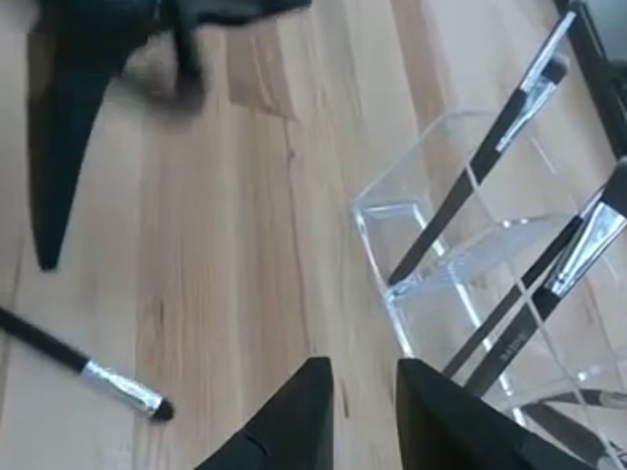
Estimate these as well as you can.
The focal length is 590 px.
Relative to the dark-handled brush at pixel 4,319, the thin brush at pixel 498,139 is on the right in the image.
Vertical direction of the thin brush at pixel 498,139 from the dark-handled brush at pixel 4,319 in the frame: up
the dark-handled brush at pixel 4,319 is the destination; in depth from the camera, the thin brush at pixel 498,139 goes closer
